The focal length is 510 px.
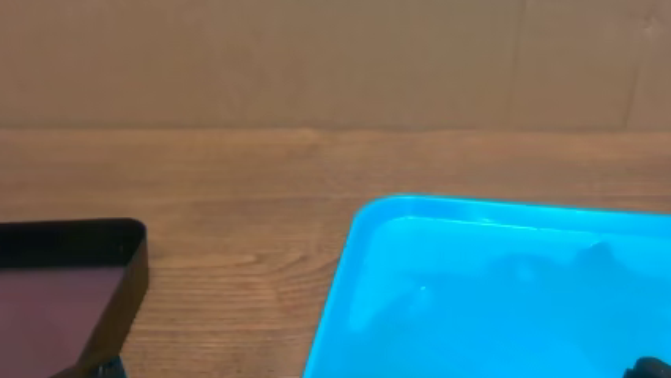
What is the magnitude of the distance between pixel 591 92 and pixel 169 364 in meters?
0.53

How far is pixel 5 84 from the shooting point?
64.7 cm

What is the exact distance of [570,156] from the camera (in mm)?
536

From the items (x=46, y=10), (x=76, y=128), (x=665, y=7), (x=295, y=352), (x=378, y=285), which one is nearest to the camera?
(x=295, y=352)

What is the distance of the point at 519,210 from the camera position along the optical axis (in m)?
0.42

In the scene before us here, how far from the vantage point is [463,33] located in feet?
1.87

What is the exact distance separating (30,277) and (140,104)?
307 millimetres

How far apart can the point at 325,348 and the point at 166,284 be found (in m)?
0.14

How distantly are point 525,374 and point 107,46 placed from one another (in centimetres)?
56.5

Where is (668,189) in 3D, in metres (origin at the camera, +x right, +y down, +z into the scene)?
(0.322, 0.001, 0.468)

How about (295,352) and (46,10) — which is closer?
(295,352)

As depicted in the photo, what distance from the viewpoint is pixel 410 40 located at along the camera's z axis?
0.58 m

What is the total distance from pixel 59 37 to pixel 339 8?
0.32m

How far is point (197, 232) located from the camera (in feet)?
1.44

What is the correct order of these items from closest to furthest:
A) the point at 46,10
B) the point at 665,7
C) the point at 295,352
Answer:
the point at 295,352, the point at 665,7, the point at 46,10

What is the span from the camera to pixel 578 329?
1.035 ft

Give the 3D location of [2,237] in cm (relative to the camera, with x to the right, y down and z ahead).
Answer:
(-23.7, 3.5, 38.2)

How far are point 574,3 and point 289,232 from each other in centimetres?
39.8

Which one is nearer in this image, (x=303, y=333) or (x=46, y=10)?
(x=303, y=333)

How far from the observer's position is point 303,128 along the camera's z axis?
0.63 m

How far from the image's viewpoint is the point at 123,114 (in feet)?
2.14

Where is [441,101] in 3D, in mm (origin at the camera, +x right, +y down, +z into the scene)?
(128, -104, 607)

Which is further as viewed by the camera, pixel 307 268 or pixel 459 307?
pixel 307 268
